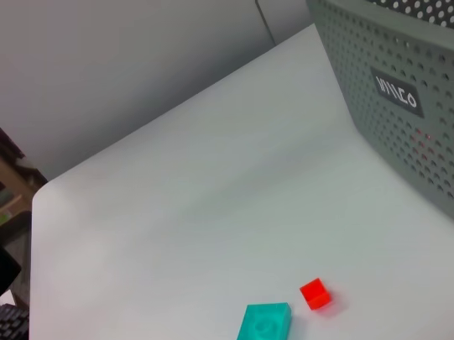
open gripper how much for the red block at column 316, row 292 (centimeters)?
1.6

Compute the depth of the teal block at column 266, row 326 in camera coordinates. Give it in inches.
13.3

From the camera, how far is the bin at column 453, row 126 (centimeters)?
26.6

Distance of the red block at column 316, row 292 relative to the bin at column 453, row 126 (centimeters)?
14.0

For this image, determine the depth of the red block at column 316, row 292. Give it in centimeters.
34.0

